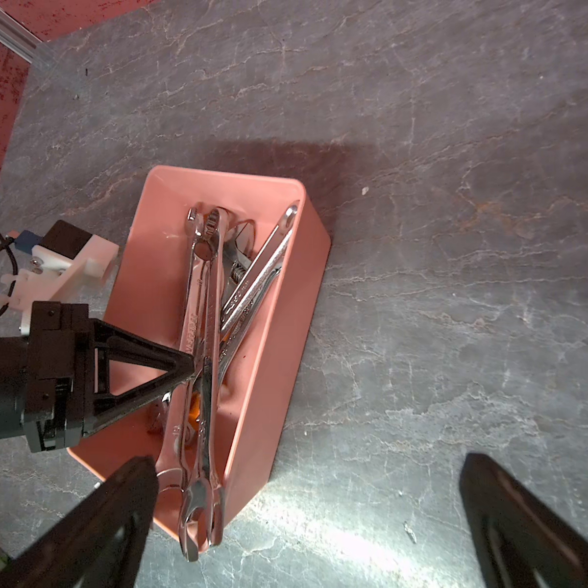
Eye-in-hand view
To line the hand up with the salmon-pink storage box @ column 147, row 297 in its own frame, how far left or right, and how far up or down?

15.0 centimeters left; 5.8 centimeters down

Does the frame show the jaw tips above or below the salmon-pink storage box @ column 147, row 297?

Below

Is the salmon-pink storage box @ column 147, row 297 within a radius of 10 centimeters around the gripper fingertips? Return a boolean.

False

